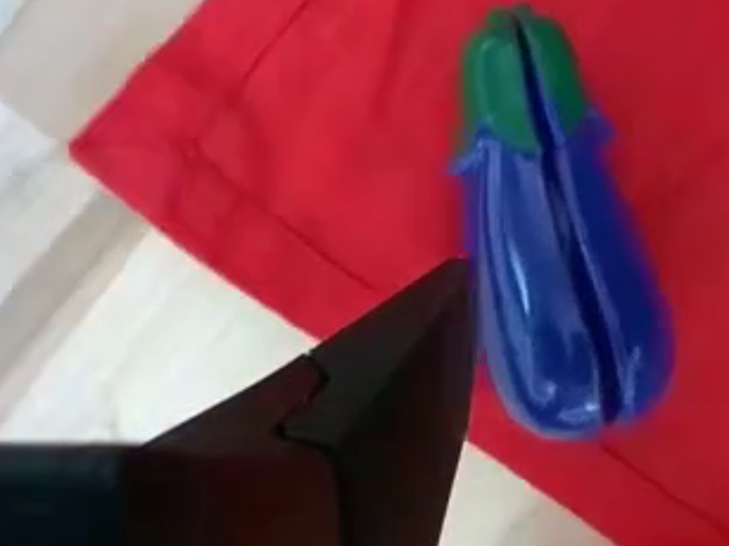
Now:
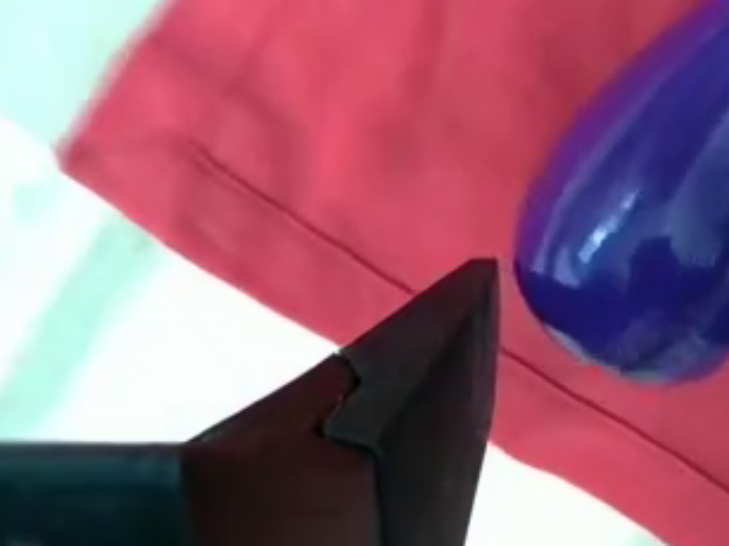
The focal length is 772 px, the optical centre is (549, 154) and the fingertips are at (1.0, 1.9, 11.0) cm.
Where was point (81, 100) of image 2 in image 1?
[100, 102]
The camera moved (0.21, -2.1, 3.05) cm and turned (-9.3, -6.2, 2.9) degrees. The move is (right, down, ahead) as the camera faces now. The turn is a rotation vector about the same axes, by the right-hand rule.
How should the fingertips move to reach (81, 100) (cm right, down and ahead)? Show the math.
In image 1: (100, 102)
Lens distortion: small
With the camera's turn undone = (100, 102) rotated by (9.3, 6.2, -2.9) degrees = (193, 0)
Disparity in x = 193 − 81 = 112 px
Pixels from centre = 193 − 549 = -356 px
Depth = (focal length × move right − pixels from centre × move ahead) ÷ disparity = (772 × 0.21 − (-356) × 3.05) ÷ 112 = (162.12 − (-1085.8)) ÷ 112 = 1247.92 ÷ 112 = 11.1 cm
Right of the camera = (x − centre x) × depth ÷ focal length = (81 − 549) × 11.1 ÷ 772 = -6.7 cm
Down from the camera = (y − centre y) × depth ÷ focal length = (100 − 154) × 11.1 ÷ 772 = -0.8 cm
Offset = (right, down, depth) − fingertips = (-6.7, -0.8, 11.1) − (1.0, 1.9, 11.0) = (-7.7, -2.7, 0.1) cm
Between the fingers? no
